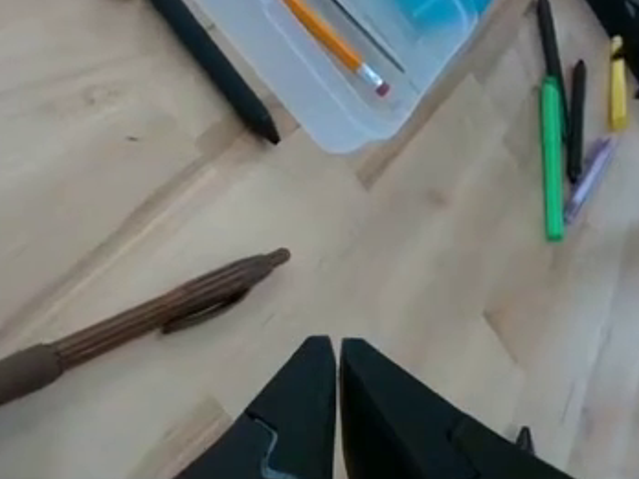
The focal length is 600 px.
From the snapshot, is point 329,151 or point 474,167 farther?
point 474,167

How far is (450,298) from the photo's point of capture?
11.85 inches

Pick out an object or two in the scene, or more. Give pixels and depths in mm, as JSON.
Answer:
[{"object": "box", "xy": [331, 15], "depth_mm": 312}]

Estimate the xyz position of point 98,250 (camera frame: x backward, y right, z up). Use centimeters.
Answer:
(-18.3, -7.0, -0.3)

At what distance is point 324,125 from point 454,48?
127 mm

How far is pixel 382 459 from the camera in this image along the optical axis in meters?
0.074

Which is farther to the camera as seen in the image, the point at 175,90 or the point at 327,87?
the point at 327,87

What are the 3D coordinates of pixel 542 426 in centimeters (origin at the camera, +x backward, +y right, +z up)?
(-31.5, 11.6, -9.8)

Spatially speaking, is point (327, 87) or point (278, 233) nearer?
point (278, 233)

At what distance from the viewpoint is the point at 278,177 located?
0.250m

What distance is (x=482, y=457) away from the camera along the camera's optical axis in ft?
0.209

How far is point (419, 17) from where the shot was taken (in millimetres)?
352

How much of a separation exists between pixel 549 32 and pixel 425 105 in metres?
0.223

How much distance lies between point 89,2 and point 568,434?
31.6 cm

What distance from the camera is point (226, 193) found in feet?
0.749

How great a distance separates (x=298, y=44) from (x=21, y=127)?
14.9cm

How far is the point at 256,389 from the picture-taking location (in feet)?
0.667

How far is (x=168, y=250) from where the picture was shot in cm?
20.0
